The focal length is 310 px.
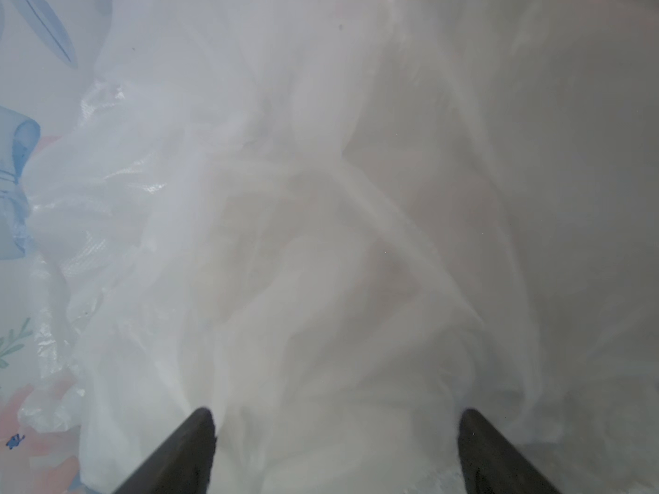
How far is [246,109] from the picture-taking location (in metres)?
0.18

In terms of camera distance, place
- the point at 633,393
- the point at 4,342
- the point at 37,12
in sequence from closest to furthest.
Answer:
the point at 633,393 → the point at 4,342 → the point at 37,12

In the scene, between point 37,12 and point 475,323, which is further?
point 37,12

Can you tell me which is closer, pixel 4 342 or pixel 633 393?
pixel 633 393

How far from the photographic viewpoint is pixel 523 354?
98 mm

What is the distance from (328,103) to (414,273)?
8.4 centimetres

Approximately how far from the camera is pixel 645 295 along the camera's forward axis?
0.266 feet

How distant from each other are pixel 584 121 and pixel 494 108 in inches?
1.01

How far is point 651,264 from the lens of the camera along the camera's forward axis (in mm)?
80

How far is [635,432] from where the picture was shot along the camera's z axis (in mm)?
82

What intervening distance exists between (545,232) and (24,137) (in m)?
0.46

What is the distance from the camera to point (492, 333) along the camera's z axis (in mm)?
104

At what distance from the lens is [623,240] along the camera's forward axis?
0.08 m

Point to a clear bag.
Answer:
[287,201]

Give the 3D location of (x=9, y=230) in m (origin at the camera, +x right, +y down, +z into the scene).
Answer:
(-0.317, -0.016, 0.323)

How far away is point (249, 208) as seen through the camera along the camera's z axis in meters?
0.18

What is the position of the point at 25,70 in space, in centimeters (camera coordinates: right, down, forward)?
(-31.5, -17.3, 33.6)

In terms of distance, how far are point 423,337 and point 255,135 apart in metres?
0.13
